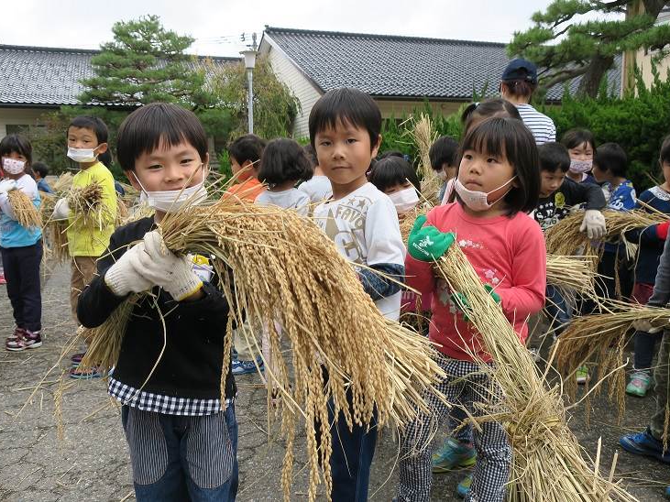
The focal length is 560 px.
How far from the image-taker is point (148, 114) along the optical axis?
1.60 meters

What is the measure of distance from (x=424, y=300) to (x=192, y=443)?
3.70ft

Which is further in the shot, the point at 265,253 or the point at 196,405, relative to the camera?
the point at 196,405

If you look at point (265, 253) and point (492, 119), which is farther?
point (492, 119)

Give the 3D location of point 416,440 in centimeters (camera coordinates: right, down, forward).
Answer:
(28, 65, 191)

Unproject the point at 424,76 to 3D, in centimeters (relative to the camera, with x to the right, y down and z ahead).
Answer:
(359, -699, 2241)

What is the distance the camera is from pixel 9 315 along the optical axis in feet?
18.1

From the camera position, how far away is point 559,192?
3.54 metres

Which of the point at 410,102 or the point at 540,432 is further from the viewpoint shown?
the point at 410,102

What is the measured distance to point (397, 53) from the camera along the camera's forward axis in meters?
25.3

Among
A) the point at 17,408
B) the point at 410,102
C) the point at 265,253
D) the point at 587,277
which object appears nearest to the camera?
the point at 265,253

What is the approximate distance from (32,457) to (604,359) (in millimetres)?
2818

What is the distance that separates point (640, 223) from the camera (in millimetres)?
3410

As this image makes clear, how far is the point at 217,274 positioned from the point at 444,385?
974 mm

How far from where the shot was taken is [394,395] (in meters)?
1.34

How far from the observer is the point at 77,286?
3975mm

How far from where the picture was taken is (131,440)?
5.38 ft

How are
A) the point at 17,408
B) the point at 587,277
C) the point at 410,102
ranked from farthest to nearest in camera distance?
the point at 410,102 → the point at 17,408 → the point at 587,277

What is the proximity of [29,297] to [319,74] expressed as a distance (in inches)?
728

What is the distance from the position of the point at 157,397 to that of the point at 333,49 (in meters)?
25.1

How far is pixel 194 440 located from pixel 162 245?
2.14ft

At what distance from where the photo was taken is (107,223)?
12.1ft

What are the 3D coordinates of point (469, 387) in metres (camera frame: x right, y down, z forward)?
(0.49, 0.50, 2.04)
